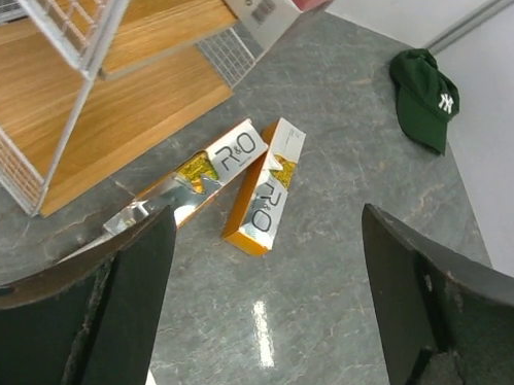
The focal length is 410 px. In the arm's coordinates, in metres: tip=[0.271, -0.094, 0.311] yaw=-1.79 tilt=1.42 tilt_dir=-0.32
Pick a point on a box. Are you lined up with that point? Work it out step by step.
Box: pixel (253, 219)
Spot straight below the gripper: (88, 317)
Error right in the picture ≈ 0.150 m
Error up in the picture ≈ 0.116 m
Picture right, in the arm's axes = (cos(yaw), sin(yaw)) = (cos(-1.79), sin(-1.79)) = (-0.217, -0.976)
Picture up, in the arm's axes = (-sin(yaw), cos(yaw)) = (0.976, -0.217)
Move = error right × picture right + error up × picture up = 0.150 × (-0.217, -0.976) + 0.116 × (0.976, -0.217) = (0.081, -0.172) m
Goal = tip + move = (0.271, -0.094) + (0.081, -0.172) = (0.352, -0.266) m
Length of the move = √(0.081² + (-0.172)²) = 0.190 m
Lined up (within 0.02 m)? 0.190 ≥ 0.02, so no
